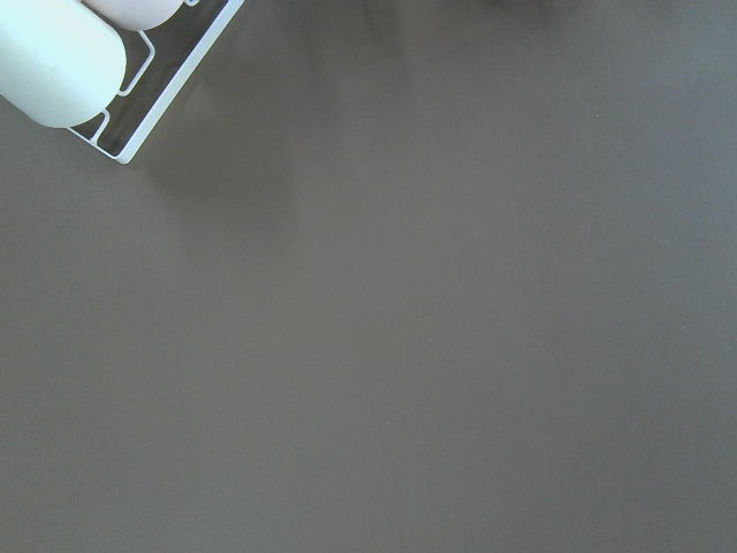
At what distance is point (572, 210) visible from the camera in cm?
38.1

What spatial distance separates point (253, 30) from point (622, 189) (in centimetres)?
29.8

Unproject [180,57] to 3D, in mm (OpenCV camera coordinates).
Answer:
(-143, -169, 406)

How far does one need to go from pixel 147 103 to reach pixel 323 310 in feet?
0.672

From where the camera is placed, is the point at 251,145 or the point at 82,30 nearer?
the point at 82,30

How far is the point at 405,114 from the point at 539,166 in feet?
0.341

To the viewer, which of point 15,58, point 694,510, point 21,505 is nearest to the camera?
point 15,58

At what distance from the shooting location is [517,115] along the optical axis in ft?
1.280

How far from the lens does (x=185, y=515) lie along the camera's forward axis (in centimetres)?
37.5

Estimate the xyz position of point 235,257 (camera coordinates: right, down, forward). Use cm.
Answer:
(-9.8, -1.6, 39.2)

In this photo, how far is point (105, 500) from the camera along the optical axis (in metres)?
0.380

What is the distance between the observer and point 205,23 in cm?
40.9

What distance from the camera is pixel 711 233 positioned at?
374 millimetres

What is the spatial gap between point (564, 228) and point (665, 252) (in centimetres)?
7.1

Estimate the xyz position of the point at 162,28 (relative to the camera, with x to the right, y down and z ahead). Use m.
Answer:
(-0.158, -0.192, 0.409)

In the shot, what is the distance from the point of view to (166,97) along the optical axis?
1.327 ft

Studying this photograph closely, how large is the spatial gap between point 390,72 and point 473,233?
0.136 metres

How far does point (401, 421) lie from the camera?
37.3cm

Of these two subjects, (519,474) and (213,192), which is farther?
(213,192)

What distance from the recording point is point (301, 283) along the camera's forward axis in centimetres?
38.7

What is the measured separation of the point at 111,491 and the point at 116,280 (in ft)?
0.495

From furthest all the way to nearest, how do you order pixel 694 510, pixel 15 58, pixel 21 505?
1. pixel 21 505
2. pixel 694 510
3. pixel 15 58
